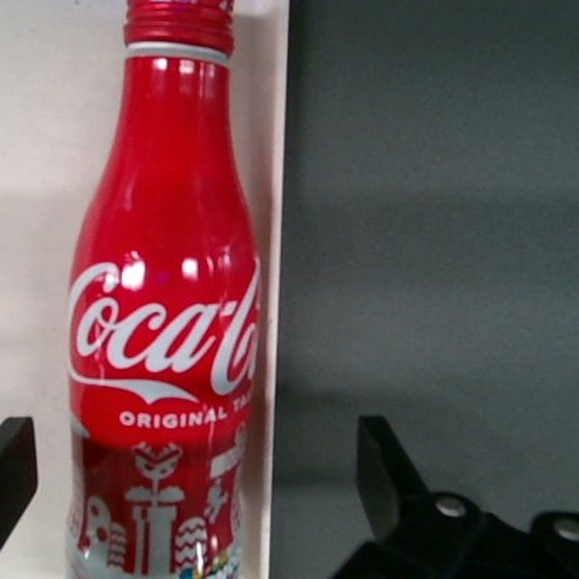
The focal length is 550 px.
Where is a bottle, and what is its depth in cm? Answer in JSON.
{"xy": [166, 263], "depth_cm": 13.2}
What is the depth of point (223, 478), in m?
0.147
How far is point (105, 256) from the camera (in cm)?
13.5
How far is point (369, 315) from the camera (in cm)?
18.4
